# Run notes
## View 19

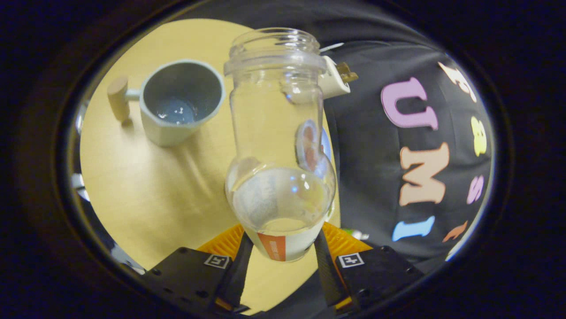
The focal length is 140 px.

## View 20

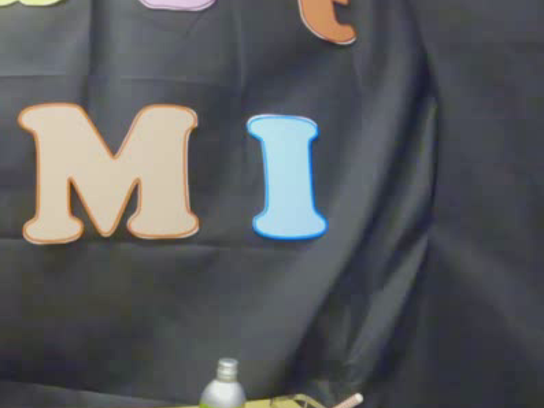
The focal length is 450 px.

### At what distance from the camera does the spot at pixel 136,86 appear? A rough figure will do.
91 centimeters

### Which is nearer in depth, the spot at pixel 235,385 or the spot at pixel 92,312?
The spot at pixel 235,385

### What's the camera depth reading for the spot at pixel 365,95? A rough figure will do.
115 centimeters

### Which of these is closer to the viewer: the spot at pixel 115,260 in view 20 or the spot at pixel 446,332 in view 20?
The spot at pixel 115,260 in view 20

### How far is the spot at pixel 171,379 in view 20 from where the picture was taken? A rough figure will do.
87 centimeters

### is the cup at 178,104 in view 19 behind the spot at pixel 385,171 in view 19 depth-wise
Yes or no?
No

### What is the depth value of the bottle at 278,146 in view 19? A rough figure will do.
6 centimeters

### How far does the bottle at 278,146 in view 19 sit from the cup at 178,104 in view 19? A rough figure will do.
24 centimeters

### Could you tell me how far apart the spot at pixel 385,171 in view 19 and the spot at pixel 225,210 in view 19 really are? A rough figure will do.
75 centimeters

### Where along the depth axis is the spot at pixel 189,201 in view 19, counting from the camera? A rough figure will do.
20 centimeters

